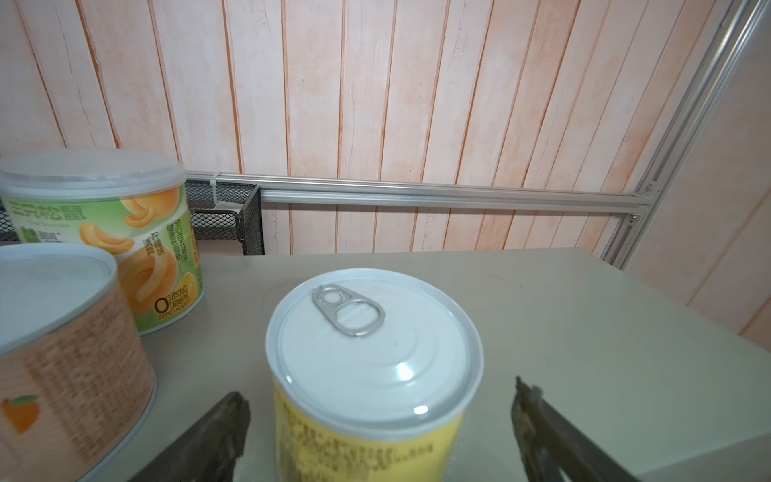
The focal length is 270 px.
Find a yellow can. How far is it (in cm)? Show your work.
Location: (376, 354)
Endpoints: (272, 375), (482, 375)
Size in the image = 482 - 272 = 210 px
Actual size: about 6.5 cm
Depth = focal length * actual size / size in the image = 270 * 6.5 / 210 = 8.4 cm
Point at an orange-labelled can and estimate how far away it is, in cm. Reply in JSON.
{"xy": [62, 333], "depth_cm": 8.6}
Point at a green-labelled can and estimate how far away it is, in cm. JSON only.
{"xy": [105, 217], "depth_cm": 13.1}
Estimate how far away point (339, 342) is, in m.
0.092
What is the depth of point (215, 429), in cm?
7.5
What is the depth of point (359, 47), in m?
0.366
